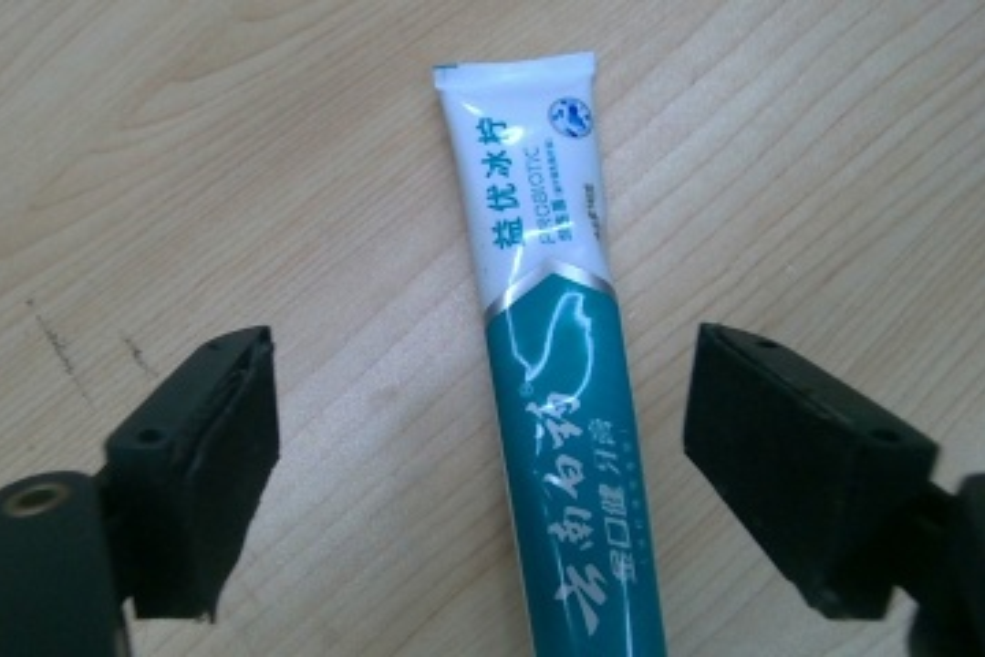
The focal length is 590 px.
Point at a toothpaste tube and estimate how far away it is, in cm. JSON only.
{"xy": [518, 102], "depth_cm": 16.2}
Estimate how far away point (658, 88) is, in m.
0.170
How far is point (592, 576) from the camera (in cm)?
13.3
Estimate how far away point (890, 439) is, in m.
0.066
